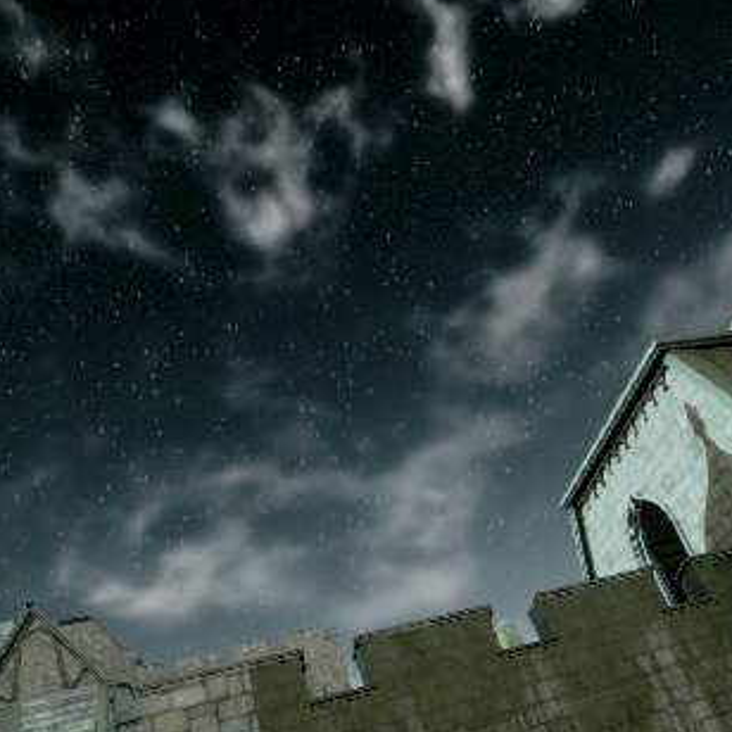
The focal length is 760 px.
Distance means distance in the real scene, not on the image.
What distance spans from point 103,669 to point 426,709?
4592 cm

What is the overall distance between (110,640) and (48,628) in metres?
8.44

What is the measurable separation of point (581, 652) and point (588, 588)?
123cm

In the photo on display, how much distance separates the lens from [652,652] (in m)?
11.8

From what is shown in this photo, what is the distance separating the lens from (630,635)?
12.0 m

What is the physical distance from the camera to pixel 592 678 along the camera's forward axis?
1146cm

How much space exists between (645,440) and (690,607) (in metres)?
4.75

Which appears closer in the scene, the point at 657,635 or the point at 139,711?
the point at 657,635

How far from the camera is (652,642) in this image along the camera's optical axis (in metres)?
12.0

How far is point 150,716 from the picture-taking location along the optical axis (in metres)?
10.7

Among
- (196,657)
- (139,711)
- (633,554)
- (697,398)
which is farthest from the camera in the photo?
(196,657)

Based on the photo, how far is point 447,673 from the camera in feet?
37.3

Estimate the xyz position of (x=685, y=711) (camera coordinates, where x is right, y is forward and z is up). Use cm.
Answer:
(528, 1116, -571)

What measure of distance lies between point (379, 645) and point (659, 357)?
8405 mm

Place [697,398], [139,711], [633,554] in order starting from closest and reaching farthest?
1. [697,398]
2. [633,554]
3. [139,711]

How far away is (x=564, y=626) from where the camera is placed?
39.5 feet

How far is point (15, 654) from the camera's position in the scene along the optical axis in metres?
43.3

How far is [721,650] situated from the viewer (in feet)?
39.2

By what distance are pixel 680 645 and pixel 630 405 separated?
606 centimetres

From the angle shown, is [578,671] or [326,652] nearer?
[578,671]

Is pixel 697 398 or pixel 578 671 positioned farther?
pixel 697 398

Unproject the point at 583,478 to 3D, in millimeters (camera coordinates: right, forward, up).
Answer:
(5664, 18790, -2967)

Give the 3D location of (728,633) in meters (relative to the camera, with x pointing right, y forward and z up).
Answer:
(6.48, 12.17, -4.77)
